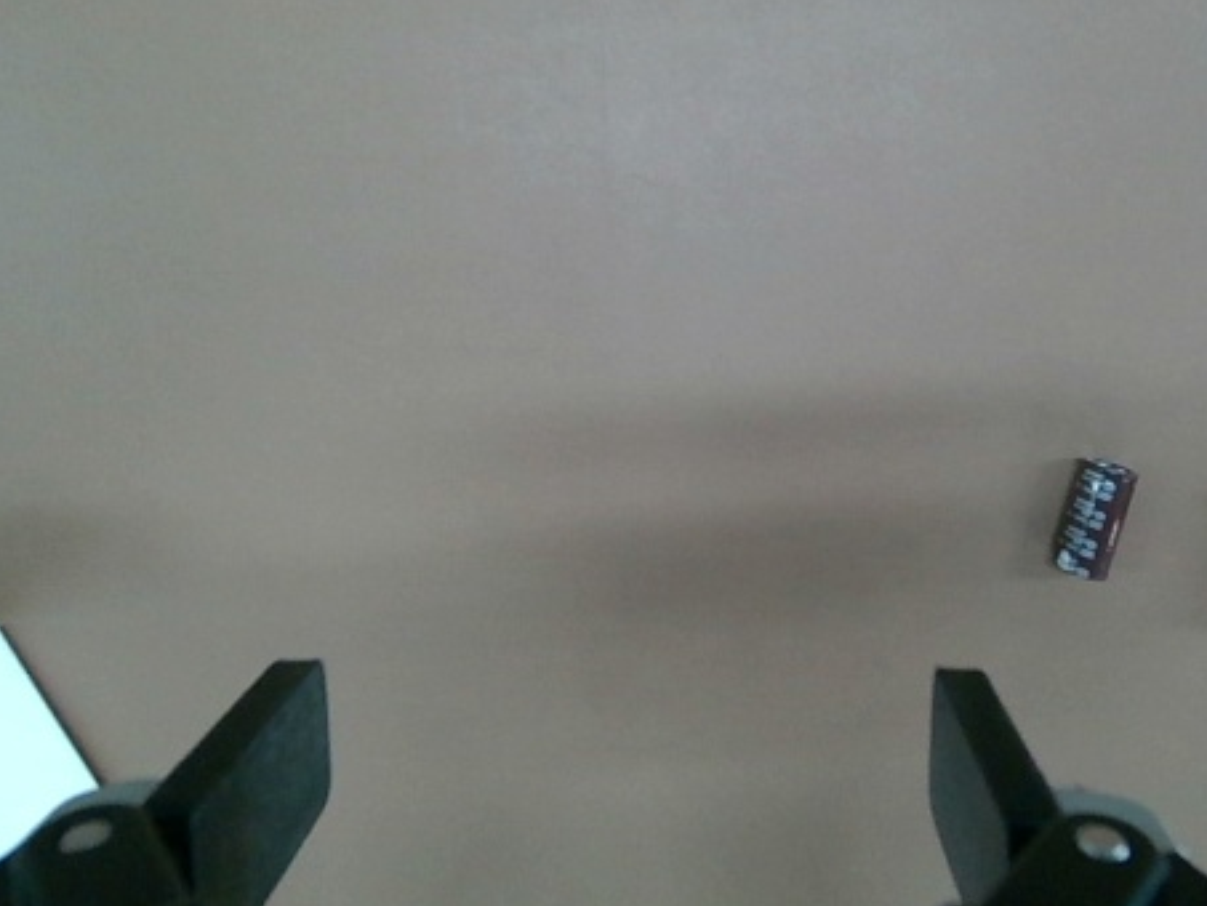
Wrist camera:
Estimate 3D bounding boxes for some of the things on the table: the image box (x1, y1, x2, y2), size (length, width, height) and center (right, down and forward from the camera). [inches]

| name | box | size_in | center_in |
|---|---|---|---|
| black cylindrical capacitor | [1052, 458, 1138, 581] | [2.5, 1.1, 1.0] | [10.4, 1.4, 21.6] |

